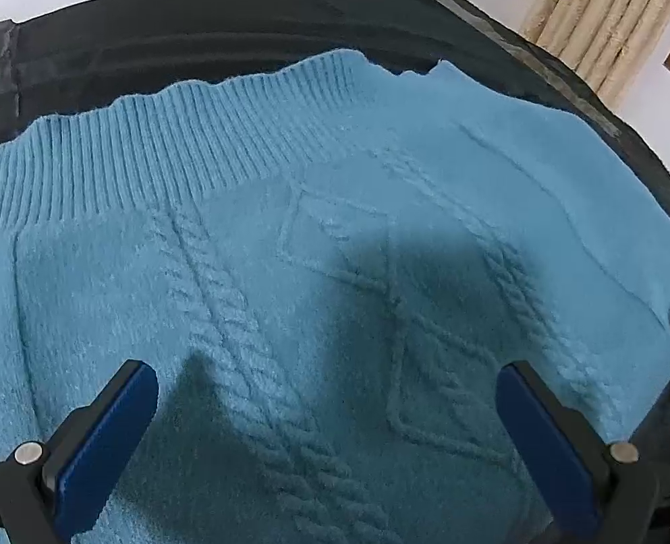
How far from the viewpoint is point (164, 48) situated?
0.882 ft

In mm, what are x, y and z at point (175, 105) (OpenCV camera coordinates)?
(-89, -92, 206)

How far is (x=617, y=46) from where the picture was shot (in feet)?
2.553

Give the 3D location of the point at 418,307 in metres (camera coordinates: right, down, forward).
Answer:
(0.035, 0.015, 0.173)

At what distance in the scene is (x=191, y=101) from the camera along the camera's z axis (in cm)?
21.0

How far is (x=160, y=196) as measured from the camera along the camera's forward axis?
0.556 feet

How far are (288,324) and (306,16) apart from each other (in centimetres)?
33.1

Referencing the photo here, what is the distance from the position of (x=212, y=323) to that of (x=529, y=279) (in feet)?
0.495

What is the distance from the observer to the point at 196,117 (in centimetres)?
20.4

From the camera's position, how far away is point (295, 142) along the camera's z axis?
20.8 cm

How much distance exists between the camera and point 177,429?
0.125 m

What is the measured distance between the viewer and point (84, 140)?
0.179m

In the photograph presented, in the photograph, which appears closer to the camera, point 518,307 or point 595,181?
point 518,307

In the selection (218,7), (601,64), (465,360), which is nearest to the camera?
(465,360)

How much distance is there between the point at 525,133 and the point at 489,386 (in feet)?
0.625

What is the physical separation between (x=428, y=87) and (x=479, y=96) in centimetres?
4.1

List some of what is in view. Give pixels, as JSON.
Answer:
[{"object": "light blue cable-knit sweater", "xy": [267, 298]}]

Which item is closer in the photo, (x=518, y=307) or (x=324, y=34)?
(x=518, y=307)
